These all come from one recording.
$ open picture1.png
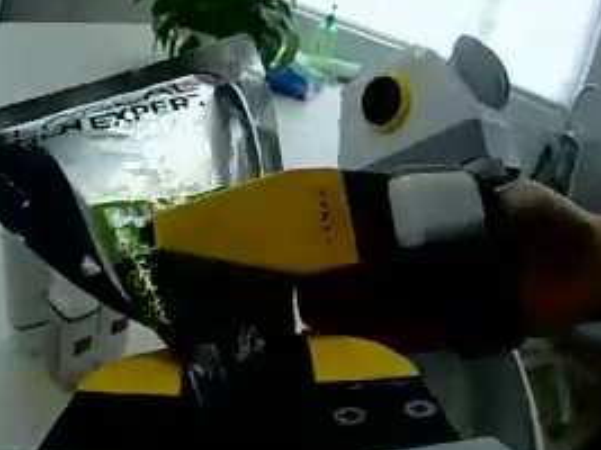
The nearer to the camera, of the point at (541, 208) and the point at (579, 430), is the point at (541, 208).
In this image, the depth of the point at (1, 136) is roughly 9.3 cm.
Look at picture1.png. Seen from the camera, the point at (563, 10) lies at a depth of 194.9 cm.
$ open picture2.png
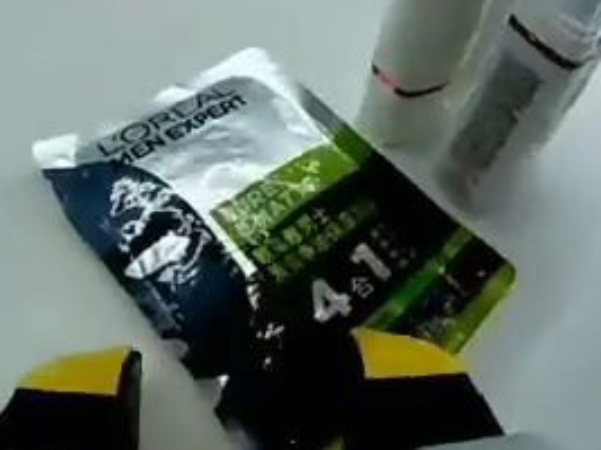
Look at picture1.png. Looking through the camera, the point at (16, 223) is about 9.5 cm away.
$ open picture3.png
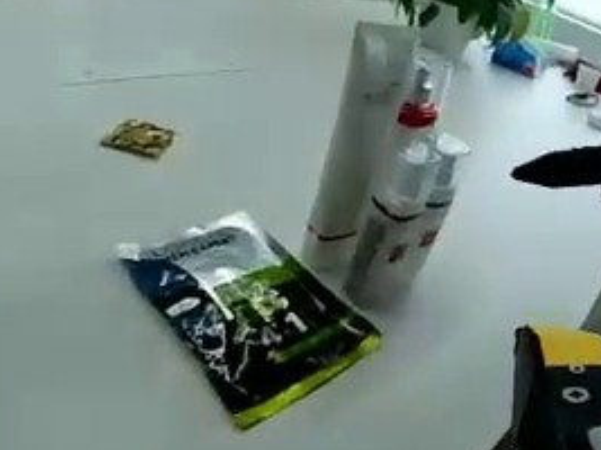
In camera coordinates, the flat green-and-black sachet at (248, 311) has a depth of 31.3 cm.
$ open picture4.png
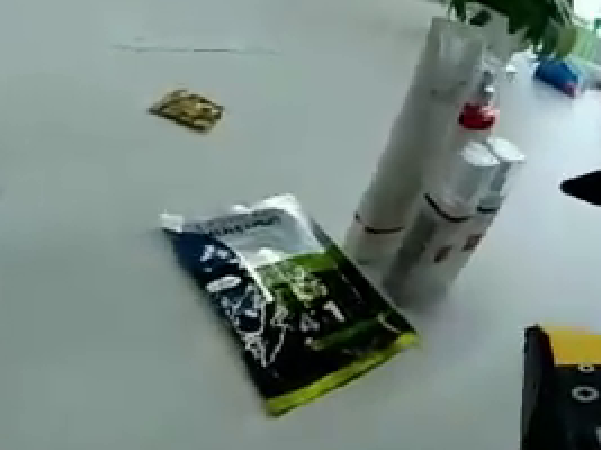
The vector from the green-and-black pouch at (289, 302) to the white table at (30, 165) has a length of 21.9 cm.
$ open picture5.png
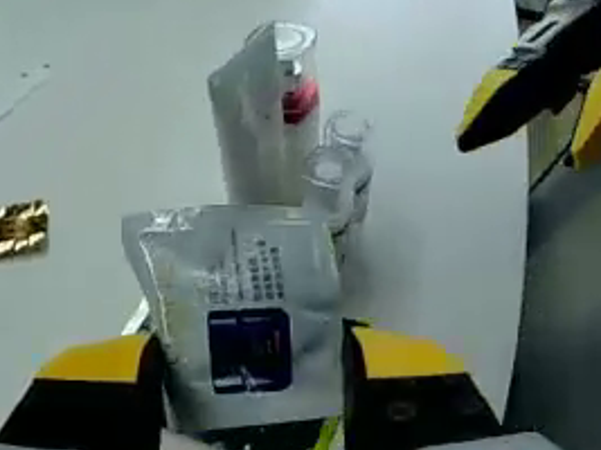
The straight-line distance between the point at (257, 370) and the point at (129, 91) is 47.4 cm.
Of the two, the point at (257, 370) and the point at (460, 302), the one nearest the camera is the point at (257, 370).
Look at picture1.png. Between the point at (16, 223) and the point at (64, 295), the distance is 19.7 cm.
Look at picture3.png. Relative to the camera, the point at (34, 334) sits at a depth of 25.3 cm.
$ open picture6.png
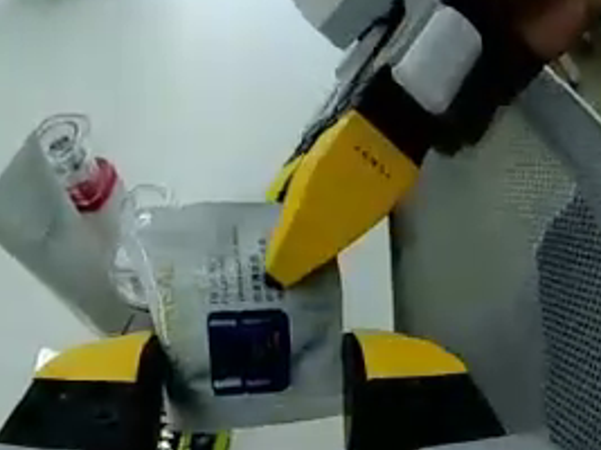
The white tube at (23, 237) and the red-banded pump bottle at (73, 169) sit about 5.8 cm from each other.
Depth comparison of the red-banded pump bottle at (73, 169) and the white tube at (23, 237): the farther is the red-banded pump bottle.
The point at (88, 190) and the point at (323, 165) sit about 19.5 cm from each other.
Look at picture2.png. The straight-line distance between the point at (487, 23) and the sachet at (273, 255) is 12.0 cm.
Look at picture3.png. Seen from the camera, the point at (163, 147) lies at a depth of 45.7 cm.
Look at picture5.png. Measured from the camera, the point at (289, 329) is 12.1 cm away.
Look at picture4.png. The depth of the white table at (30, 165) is 32.3 cm.
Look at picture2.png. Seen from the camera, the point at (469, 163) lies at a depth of 17.9 cm.
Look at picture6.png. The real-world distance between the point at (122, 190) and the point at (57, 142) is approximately 5.7 cm.
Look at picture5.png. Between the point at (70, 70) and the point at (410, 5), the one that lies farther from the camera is the point at (410, 5).
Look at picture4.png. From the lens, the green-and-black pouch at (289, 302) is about 30.6 cm away.
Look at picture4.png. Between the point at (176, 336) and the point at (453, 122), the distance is 21.9 cm.
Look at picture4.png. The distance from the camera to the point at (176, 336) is 26.5 cm.
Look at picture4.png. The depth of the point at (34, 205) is 29.7 cm.
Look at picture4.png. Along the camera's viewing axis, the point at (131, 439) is 20.9 cm out.
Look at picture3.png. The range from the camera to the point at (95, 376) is 24.6 cm.
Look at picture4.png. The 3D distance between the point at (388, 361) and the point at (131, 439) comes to 16.4 cm.
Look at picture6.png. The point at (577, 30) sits 20.0 cm from the camera.
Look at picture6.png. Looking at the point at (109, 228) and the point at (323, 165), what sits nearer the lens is the point at (323, 165).
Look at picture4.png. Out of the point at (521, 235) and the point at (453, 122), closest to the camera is the point at (453, 122).
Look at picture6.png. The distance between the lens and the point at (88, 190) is 26.7 cm.
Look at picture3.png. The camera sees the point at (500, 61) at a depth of 116.9 cm.
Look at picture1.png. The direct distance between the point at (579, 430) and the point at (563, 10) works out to 189.1 cm.
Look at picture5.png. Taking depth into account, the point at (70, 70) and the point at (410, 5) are 49.5 cm apart.
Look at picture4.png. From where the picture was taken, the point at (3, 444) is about 17.8 cm away.
